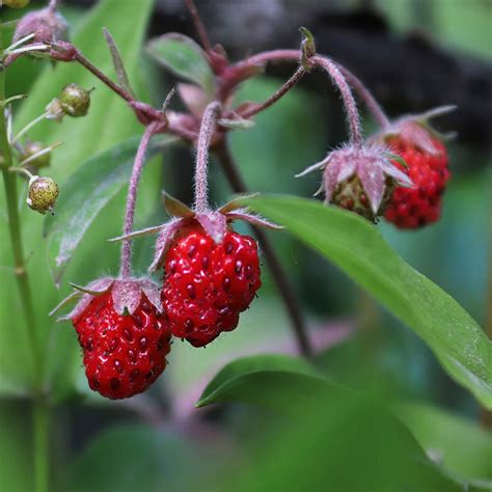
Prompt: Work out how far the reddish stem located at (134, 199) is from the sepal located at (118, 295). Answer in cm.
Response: 1.0 cm

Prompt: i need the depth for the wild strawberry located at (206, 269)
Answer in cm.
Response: 14.0 cm

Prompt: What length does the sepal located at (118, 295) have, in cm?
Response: 1.2 cm

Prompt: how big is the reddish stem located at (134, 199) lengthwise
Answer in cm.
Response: 1.7 cm

